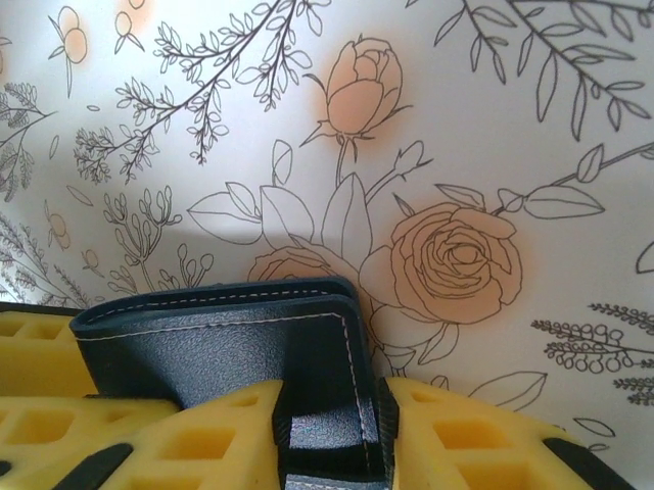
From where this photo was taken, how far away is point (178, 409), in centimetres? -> Roughly 10.2 centimetres from the viewpoint.
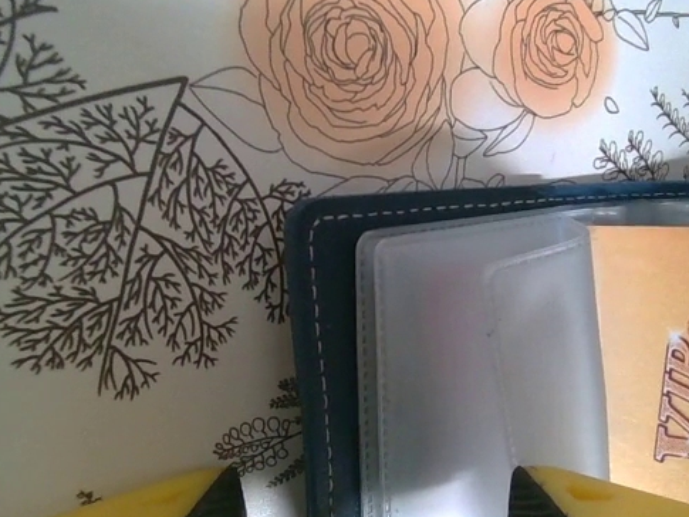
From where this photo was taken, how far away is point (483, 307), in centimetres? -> Roughly 10.0 centimetres from the viewpoint.
